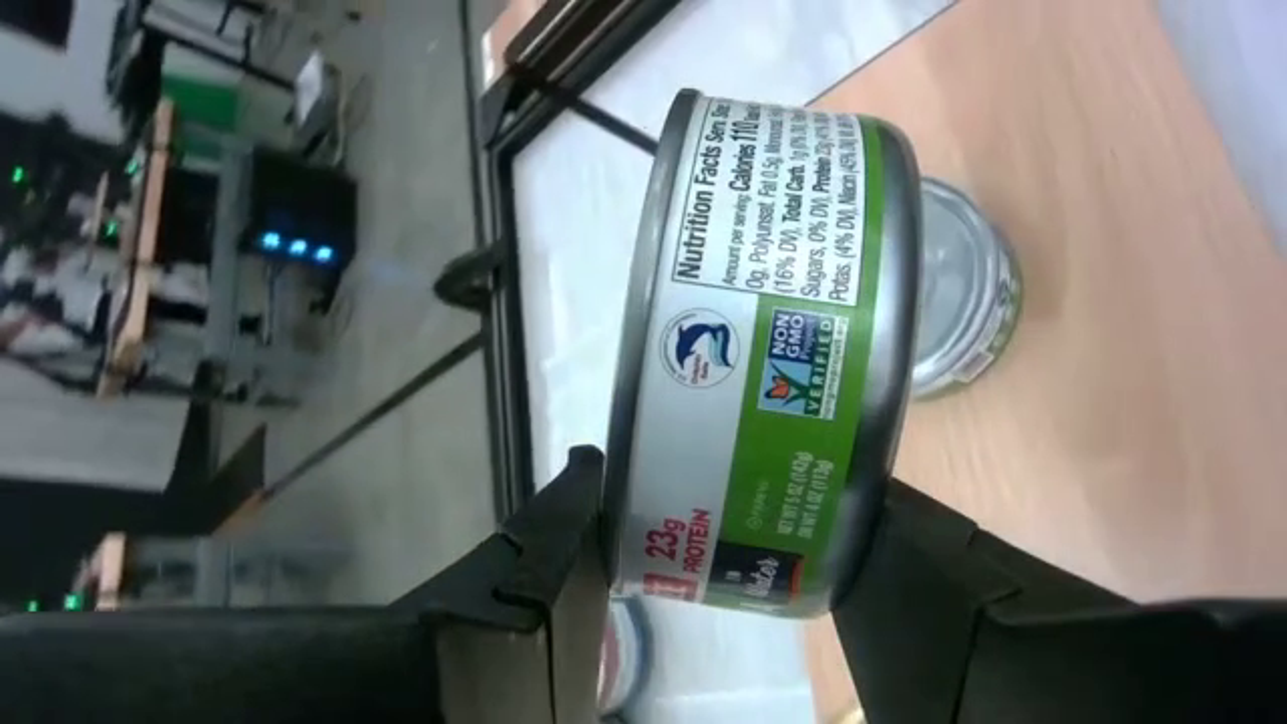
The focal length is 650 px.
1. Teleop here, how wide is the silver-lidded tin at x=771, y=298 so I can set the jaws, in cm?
3.4 cm
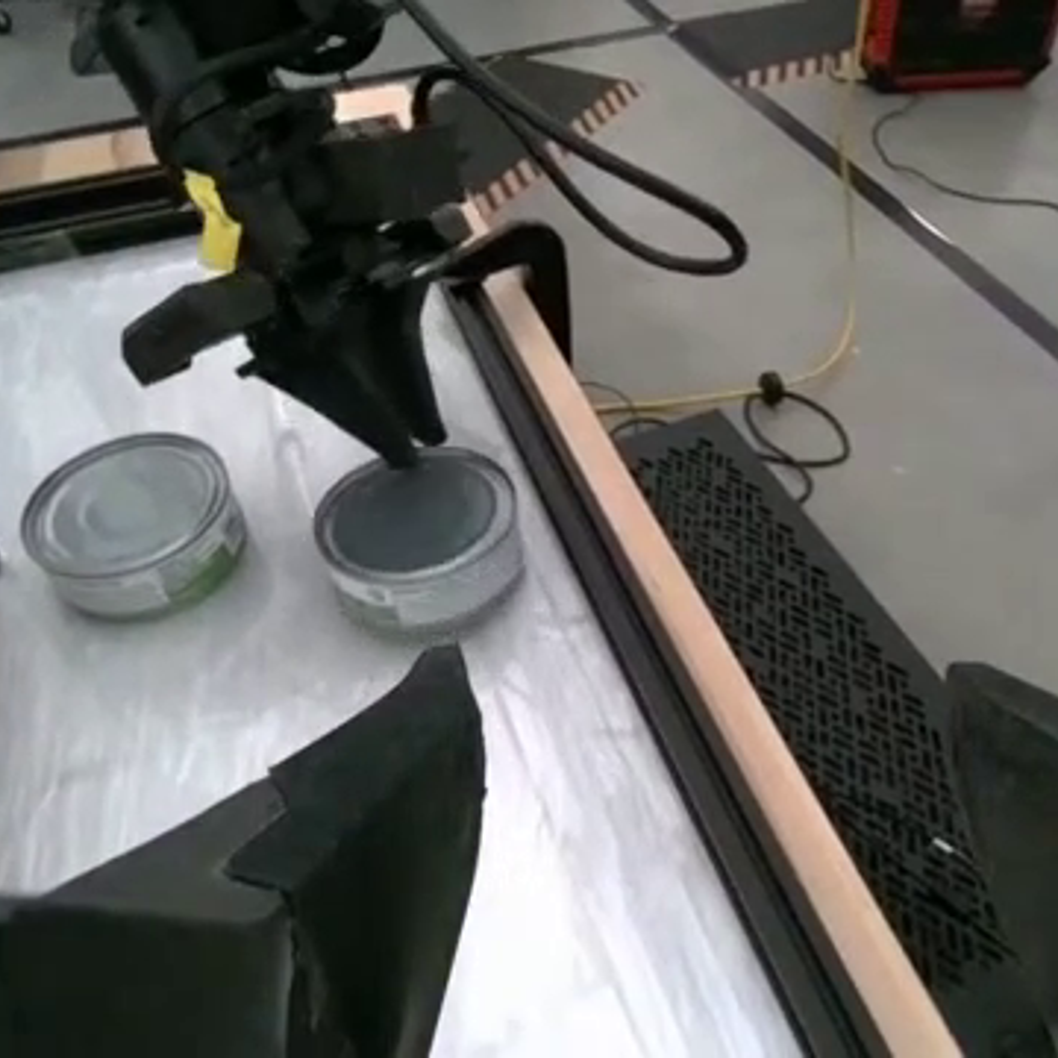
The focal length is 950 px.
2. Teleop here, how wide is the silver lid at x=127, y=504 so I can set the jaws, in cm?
8.6 cm
